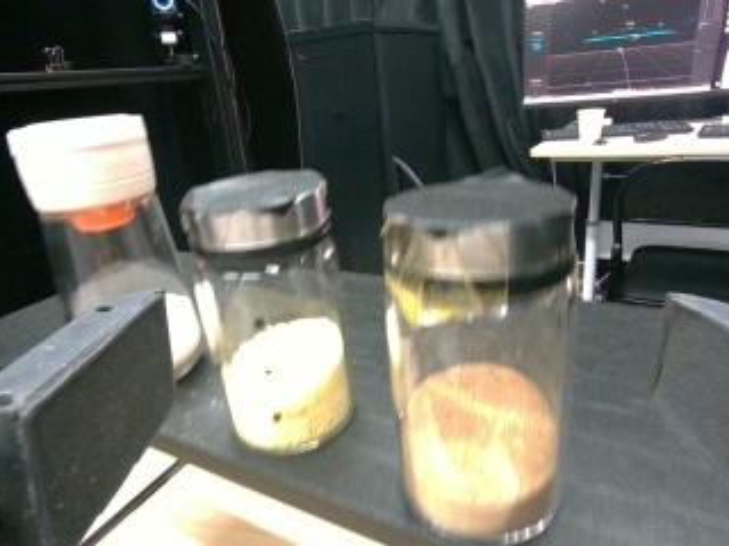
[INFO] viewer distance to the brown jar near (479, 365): 13 cm.
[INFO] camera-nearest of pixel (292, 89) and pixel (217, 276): Pixel (217, 276).
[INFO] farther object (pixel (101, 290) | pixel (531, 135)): Pixel (531, 135).
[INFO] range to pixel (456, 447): 15 cm.
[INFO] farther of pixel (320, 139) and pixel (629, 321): Pixel (320, 139).
